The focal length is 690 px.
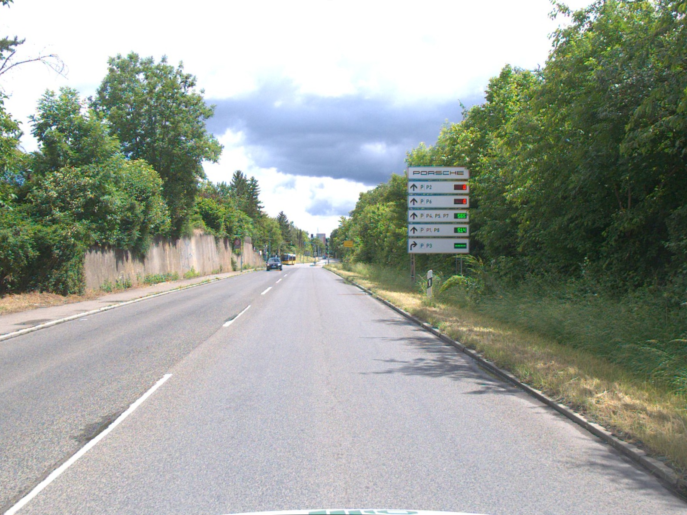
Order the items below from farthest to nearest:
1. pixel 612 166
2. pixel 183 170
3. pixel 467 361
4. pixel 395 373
pixel 183 170
pixel 612 166
pixel 467 361
pixel 395 373

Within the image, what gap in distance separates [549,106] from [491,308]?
482cm

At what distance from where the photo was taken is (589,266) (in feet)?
56.5

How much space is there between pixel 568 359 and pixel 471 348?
1739 mm

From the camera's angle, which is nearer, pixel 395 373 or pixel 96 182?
pixel 395 373

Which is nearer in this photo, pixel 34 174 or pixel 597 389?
pixel 597 389

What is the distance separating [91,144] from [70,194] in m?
2.21

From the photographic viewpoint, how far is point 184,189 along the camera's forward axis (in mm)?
42507

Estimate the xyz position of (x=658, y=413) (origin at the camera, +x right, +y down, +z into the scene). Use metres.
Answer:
(2.90, 1.36, 6.45)

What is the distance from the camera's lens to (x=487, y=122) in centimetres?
2851

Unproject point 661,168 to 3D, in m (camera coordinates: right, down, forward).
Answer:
(7.32, -1.94, 16.13)

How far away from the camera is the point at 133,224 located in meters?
30.7

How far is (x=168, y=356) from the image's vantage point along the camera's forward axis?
10689 millimetres

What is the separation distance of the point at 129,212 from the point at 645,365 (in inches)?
995

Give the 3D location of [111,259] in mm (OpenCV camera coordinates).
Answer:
(-9843, 77, 29177)

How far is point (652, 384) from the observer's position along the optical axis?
811cm

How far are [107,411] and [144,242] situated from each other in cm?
2805

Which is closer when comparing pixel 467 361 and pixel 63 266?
pixel 467 361

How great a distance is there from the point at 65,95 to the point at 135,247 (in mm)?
9129

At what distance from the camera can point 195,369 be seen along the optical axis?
30.2 ft

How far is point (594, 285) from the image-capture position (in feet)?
56.7

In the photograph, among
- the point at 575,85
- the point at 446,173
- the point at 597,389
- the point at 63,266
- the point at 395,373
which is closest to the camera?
the point at 597,389

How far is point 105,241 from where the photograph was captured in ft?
91.0
